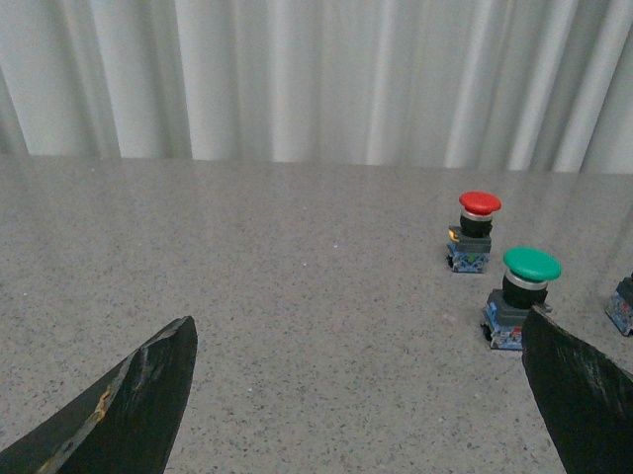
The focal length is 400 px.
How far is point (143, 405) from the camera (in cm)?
7.3
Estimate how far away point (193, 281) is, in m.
0.378
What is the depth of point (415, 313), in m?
0.343
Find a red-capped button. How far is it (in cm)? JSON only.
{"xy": [480, 202], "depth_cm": 36.9}
